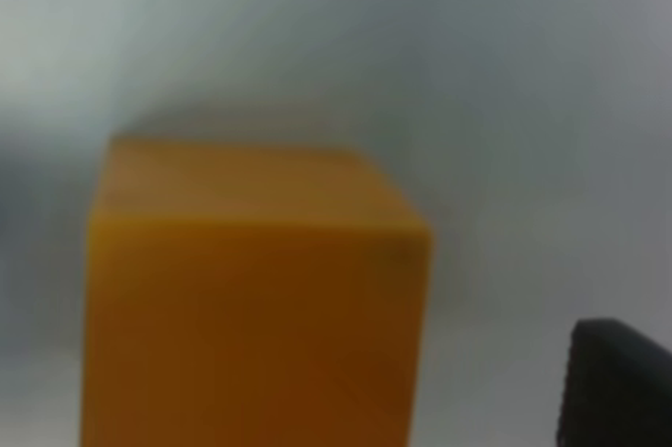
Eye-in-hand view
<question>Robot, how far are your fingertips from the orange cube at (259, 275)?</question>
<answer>22 millimetres.</answer>
